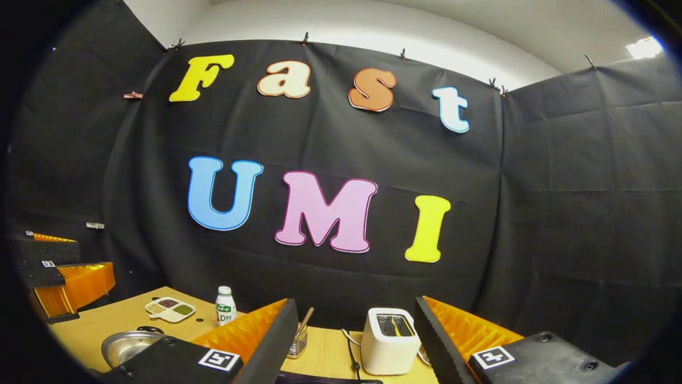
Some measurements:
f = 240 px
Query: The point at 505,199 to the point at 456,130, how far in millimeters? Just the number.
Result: 449
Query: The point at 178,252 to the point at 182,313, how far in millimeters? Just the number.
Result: 365
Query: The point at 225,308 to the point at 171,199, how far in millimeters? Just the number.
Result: 617
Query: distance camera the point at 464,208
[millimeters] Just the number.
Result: 945
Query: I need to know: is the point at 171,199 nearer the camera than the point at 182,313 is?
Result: No.
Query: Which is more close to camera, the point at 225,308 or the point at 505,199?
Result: point at 225,308
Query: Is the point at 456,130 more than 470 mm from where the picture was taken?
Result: Yes.
